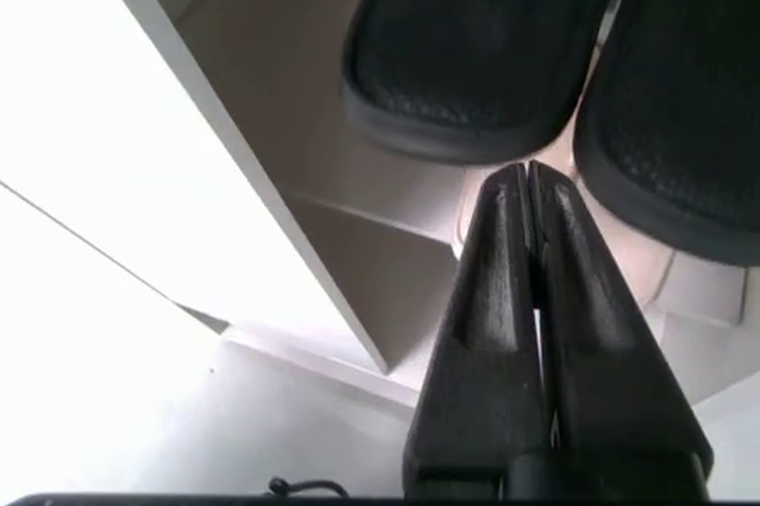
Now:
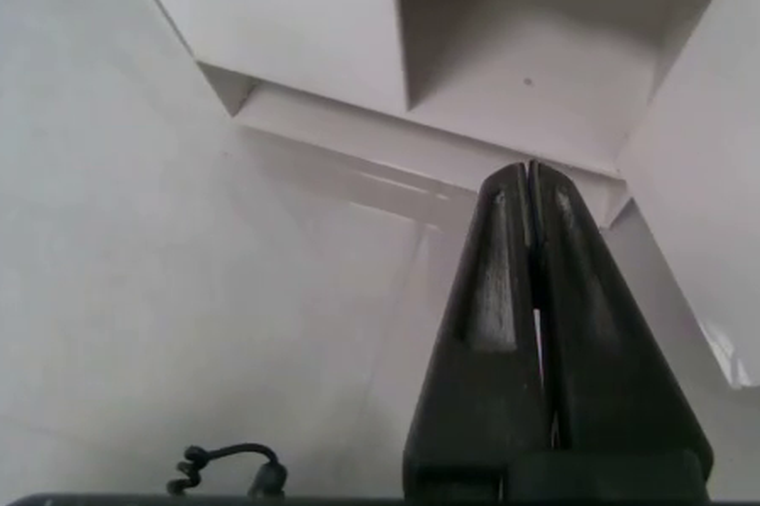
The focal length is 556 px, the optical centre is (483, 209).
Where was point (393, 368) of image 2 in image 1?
out of view
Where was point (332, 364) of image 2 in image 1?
out of view
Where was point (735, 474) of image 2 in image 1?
out of view
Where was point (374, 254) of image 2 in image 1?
hidden
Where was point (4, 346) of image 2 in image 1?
out of view
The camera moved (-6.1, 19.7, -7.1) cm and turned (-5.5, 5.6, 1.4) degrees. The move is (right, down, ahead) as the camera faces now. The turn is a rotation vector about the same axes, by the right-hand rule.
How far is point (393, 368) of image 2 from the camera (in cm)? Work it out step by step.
Same point in image 1: out of view, so can't triangulate
Depth by eye ≈ 66.5 cm
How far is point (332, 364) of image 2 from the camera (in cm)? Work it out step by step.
Same point in image 1: out of view, so can't triangulate
Depth by eye ≈ 66.8 cm
